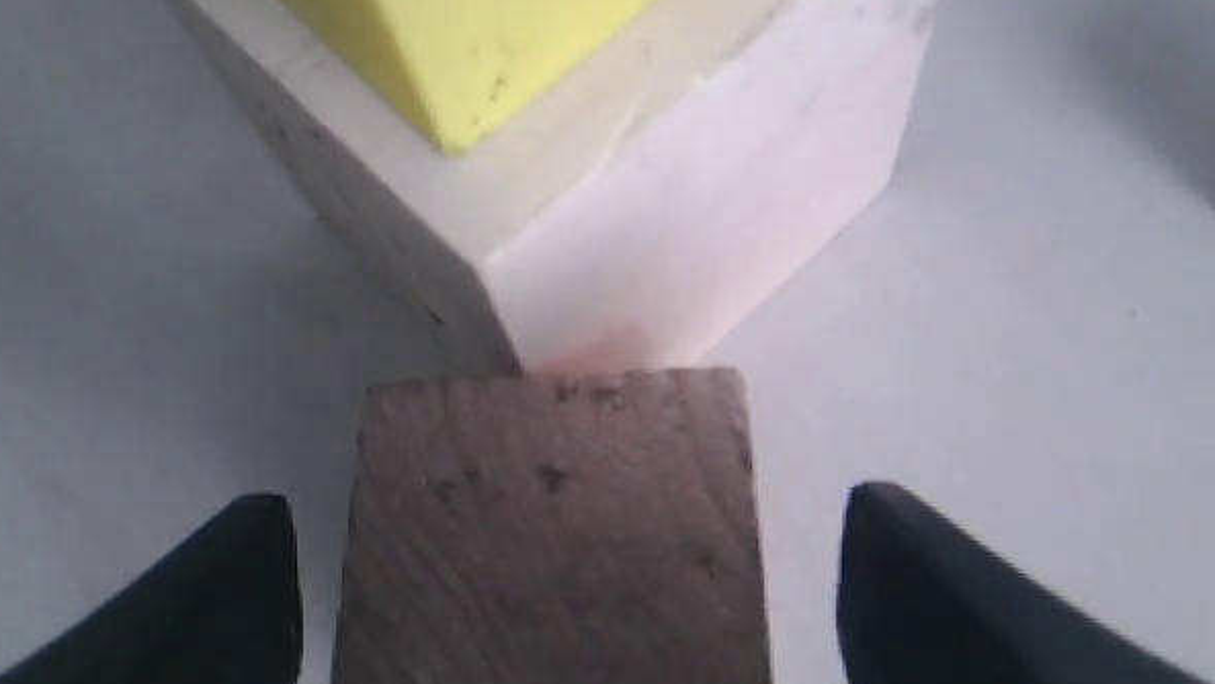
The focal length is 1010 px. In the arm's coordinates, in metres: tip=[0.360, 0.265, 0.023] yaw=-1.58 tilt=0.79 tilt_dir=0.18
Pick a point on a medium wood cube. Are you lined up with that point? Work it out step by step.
Medium wood cube: at (554, 590)
Going straight down, the gripper lands at: (569, 567)
Gap right in the picture ≈ -0.002 m
Gap up in the picture ≈ -0.003 m
Picture right, in the arm's axes = (cos(yaw), sin(yaw)) = (cos(-1.58), sin(-1.58)) = (-0.009, -1.000)
Picture up, in the arm's axes = (-sin(yaw), cos(yaw)) = (1.000, -0.009)
Move = gap right × picture right + gap up × picture up = -0.002 × (-0.009, -1.000) + (-0.003) × (1.000, -0.009) = (-0.003, 0.002) m
Goal = tip + move = (0.360, 0.265) + (-0.003, 0.002) = (0.357, 0.267) m
Length of the move = √((-0.003)² + 0.002²) = 0.004 m
Lined up (within 0.02 m)? 0.004 < 0.02, so yes
